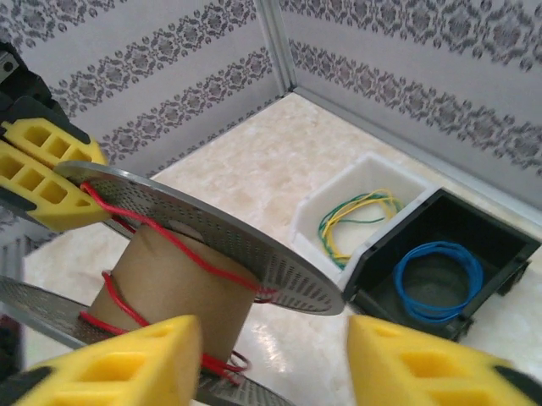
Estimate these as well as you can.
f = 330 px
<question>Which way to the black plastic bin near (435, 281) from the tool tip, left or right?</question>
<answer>I'm going with right.</answer>
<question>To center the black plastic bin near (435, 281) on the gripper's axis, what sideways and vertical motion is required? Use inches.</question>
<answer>To center the black plastic bin near (435, 281) on the tool axis, the gripper moves 8.2 in right and 7.7 in down.</answer>
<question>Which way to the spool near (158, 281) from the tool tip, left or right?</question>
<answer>I'm going with left.</answer>
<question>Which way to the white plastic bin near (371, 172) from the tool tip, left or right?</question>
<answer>I'm going with right.</answer>
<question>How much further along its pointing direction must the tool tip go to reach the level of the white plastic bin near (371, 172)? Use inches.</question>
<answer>Around 16.1 in to go.</answer>
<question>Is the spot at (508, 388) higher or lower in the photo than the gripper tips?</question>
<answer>The spot at (508, 388) is lower in the photo.</answer>
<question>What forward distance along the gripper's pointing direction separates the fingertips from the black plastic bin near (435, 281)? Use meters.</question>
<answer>The black plastic bin near (435, 281) is 0.268 m ahead.</answer>
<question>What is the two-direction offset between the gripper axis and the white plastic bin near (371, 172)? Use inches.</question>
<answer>In the gripper's frame, pointing the fingers straight at the white plastic bin near (371, 172) calls for a shift of 6.0 in right and 4.0 in down.</answer>
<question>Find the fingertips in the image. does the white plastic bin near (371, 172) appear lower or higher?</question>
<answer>The white plastic bin near (371, 172) is higher in the image.</answer>
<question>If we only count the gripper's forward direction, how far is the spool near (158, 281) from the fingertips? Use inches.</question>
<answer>Approx. 2.8 in.</answer>
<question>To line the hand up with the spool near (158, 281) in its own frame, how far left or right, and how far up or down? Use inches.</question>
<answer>The in-plane displacement from the gripper axis to the spool near (158, 281) amounts to 2.3 in left and 1.5 in down.</answer>
